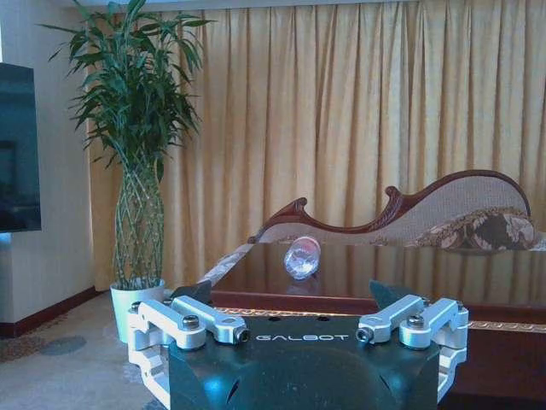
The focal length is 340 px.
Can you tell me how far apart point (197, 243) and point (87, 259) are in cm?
96.2

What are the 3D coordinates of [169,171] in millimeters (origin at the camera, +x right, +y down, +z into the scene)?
(-861, -312, 2726)

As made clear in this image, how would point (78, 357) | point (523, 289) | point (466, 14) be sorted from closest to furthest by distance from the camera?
point (523, 289) < point (78, 357) < point (466, 14)

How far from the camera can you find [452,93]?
2529 millimetres

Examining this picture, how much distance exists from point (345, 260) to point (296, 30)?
2.342 m

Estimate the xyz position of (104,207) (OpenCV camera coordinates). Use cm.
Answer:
(-144.0, -1.5, 281.8)

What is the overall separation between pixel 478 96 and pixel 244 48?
182.0 cm

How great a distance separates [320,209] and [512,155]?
4.853ft

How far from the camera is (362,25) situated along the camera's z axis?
8.329 feet

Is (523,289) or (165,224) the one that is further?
(165,224)

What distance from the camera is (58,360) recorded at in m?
1.870

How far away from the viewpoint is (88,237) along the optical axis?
281.5cm

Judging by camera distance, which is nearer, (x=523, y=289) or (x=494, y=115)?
(x=523, y=289)

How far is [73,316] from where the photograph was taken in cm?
243.7

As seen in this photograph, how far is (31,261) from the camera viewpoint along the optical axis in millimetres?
2262

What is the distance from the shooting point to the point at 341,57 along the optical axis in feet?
8.442

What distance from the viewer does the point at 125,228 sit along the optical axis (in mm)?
2112

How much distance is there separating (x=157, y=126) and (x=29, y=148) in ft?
2.405

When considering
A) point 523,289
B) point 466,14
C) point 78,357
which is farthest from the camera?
point 466,14

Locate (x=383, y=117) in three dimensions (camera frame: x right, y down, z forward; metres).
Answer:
(0.826, -0.704, 2.559)

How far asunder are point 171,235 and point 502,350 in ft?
8.328

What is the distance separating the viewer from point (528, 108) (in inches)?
97.44

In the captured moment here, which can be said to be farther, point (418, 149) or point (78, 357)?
point (418, 149)
